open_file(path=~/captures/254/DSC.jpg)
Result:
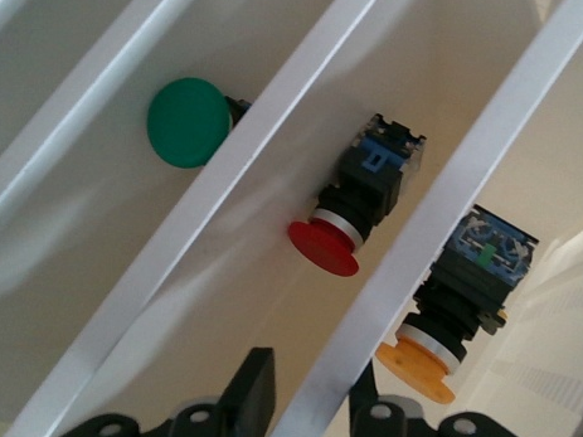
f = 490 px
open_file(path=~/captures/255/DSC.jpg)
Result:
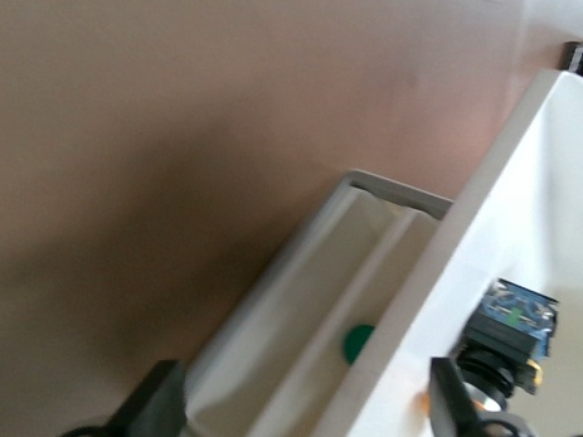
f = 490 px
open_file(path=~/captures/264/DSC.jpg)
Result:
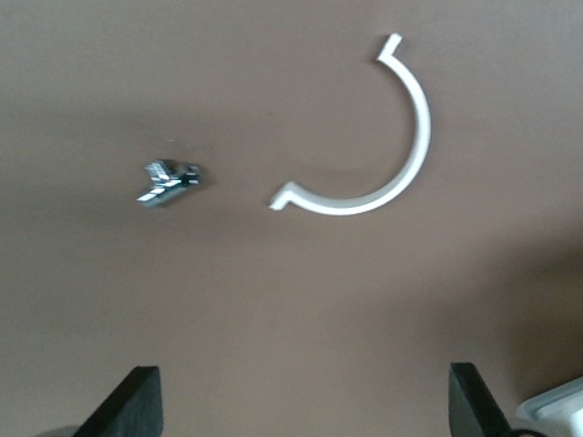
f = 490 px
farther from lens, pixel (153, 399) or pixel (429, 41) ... Pixel (429, 41).
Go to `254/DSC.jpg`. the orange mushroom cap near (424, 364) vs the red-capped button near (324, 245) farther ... The red-capped button.
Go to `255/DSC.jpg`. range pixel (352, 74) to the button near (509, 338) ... 29.5 centimeters.
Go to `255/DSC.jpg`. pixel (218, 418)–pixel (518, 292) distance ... 28.0 centimeters.
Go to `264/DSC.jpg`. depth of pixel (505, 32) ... 42.0 centimeters.
